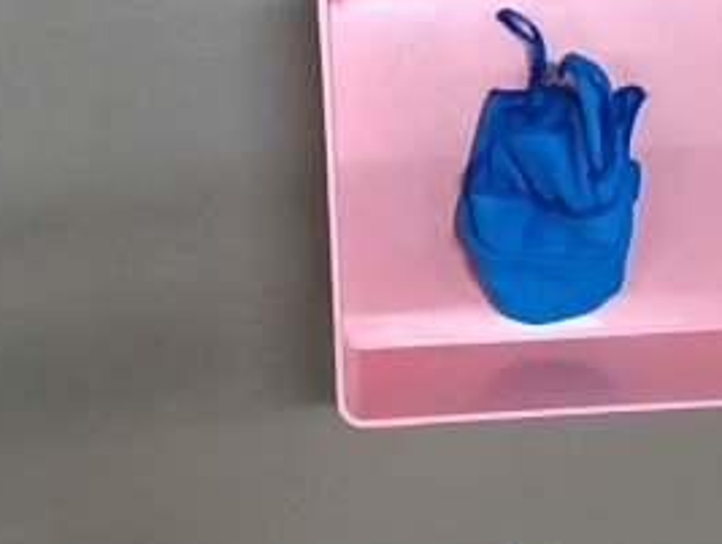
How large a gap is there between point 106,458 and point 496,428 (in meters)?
0.247

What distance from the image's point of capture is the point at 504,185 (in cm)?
62.4

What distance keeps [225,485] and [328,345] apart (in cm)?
11.4

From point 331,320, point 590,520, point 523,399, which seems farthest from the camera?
point 590,520

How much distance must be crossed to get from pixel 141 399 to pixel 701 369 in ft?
1.097

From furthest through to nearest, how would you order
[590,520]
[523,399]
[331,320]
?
[590,520]
[331,320]
[523,399]

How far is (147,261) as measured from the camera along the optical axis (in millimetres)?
635

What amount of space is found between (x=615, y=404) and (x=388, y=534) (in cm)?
18.8

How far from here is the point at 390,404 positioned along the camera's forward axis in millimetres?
586

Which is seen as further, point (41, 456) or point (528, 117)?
point (41, 456)

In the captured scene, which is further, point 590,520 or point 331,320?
point 590,520

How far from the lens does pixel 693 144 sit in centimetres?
64.5

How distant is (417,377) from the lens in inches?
24.43

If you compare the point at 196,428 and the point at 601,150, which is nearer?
the point at 601,150

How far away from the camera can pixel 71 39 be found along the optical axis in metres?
0.599

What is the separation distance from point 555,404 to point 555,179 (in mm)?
126

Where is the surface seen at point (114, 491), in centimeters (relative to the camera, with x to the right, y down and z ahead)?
(-15.8, 14.0, 66.9)

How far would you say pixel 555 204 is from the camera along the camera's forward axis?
61.6cm

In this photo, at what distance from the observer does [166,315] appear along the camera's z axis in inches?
25.34

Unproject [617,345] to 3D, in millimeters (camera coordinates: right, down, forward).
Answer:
(155, 43, 658)

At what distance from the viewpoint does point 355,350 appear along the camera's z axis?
2.149 feet

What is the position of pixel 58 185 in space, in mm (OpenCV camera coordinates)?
(-184, -52, 619)

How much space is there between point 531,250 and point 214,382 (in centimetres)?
21.0
